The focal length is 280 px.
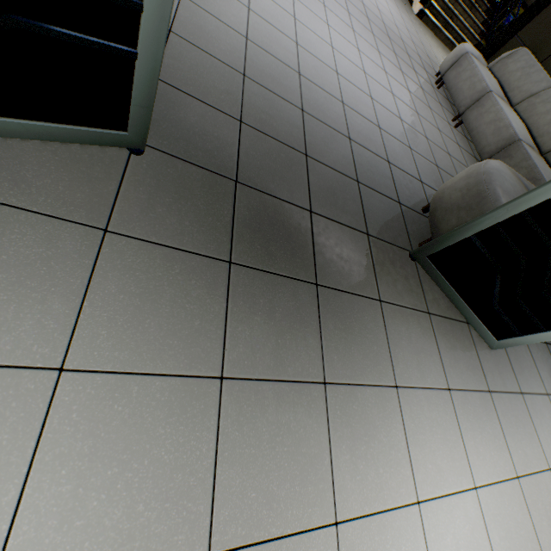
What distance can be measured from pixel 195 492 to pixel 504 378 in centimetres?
240

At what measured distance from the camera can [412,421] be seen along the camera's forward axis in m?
1.46

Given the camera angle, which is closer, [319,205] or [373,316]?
[373,316]

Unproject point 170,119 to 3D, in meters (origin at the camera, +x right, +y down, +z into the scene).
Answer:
(-0.54, -0.81, 1.42)

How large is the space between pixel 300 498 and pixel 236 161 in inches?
62.7

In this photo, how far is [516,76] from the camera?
439 centimetres

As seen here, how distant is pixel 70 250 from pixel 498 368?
9.32 ft

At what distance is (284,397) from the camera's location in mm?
1146

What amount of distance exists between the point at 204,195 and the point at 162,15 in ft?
2.12

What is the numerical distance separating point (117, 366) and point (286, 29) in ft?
10.5

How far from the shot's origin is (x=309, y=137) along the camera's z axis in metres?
2.06

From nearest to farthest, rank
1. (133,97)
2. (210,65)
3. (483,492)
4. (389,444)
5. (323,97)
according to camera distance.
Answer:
(133,97) < (389,444) < (483,492) < (210,65) < (323,97)

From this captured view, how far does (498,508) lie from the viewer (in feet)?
5.05

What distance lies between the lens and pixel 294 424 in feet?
3.68

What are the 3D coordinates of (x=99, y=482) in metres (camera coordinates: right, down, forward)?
(-0.49, 0.58, 0.77)

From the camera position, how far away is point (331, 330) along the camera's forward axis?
4.66ft

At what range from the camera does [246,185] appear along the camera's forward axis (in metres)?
1.52

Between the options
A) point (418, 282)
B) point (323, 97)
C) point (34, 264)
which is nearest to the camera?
point (34, 264)

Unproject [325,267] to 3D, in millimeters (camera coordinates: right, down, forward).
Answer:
(285, -47, 1585)

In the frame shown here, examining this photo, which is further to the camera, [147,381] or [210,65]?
[210,65]

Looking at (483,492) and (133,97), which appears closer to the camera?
(133,97)

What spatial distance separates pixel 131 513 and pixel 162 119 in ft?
5.23

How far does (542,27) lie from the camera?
4.45 m
